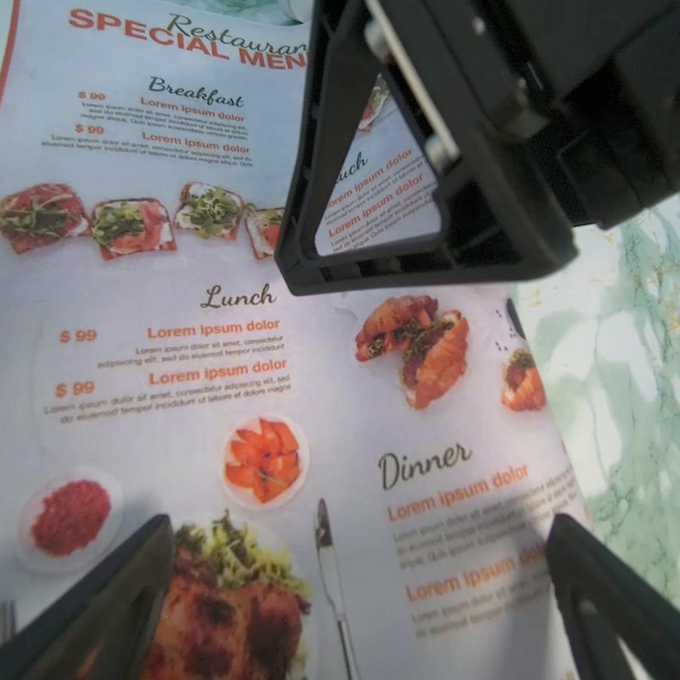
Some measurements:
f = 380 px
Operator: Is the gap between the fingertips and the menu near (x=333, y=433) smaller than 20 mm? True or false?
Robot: false
